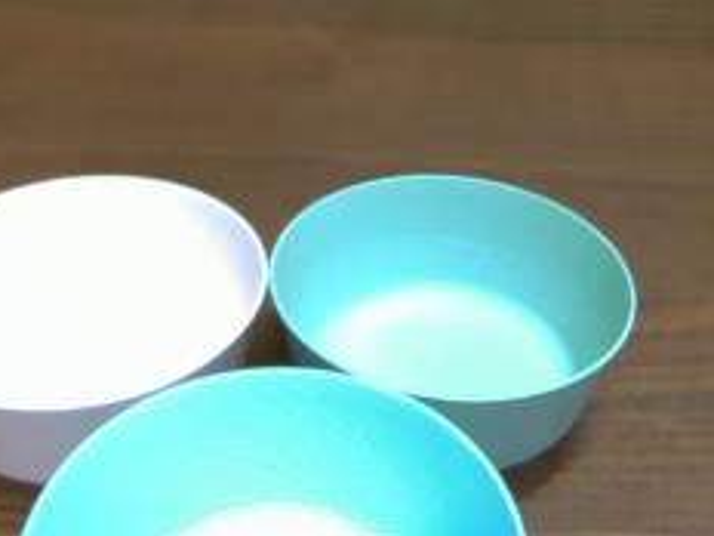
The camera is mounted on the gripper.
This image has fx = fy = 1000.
What's the camera depth reading for point column 216, row 134? 499 millimeters.
Could you estimate how much farther point column 693, row 134 is from the camera than point column 367, row 482? 222 millimeters.
Estimate the real-world distance between point column 143, row 226 and point column 10, row 445. 103 millimeters.
Could you work out the distance between point column 173, row 429 and point column 216, row 134? 245 millimeters.
Looking at this photo, is point column 10, row 445 farther from the camera than point column 143, row 226? True or false? False.
